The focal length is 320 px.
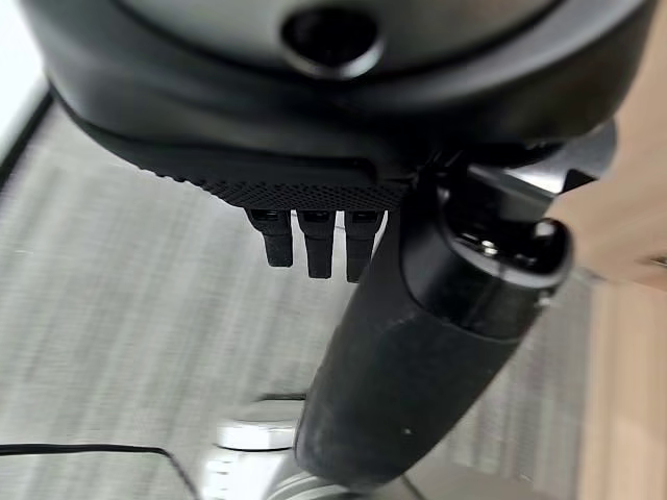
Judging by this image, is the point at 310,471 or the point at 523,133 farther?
the point at 310,471

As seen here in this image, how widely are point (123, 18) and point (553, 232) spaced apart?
80 millimetres

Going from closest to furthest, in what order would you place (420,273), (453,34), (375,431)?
(453,34)
(420,273)
(375,431)

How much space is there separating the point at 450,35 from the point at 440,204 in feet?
0.094

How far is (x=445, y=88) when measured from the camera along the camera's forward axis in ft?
0.153

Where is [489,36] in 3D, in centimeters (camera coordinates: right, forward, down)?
(1.9, 4.2, -3.0)

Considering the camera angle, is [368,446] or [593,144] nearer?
[593,144]

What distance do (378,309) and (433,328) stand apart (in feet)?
0.051

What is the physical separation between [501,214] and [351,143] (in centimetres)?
3.2

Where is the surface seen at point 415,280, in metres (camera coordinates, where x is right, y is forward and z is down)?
(0.015, 0.071, 0.004)

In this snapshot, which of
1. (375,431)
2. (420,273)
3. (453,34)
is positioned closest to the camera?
(453,34)

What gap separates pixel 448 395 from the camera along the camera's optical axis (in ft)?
0.285

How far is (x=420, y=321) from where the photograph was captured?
0.074 metres

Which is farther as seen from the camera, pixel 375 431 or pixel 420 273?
pixel 375 431

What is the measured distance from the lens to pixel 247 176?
6.2cm

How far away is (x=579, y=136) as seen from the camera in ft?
0.175

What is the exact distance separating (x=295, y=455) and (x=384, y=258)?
11.5 cm

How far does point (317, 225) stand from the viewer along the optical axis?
128mm

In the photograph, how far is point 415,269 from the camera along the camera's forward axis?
2.77 inches

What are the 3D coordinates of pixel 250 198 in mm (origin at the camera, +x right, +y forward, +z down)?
(-26, 84, -17)

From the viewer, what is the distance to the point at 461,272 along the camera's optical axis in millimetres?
63

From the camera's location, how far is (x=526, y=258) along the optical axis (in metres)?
0.063

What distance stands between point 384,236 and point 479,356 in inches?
1.47
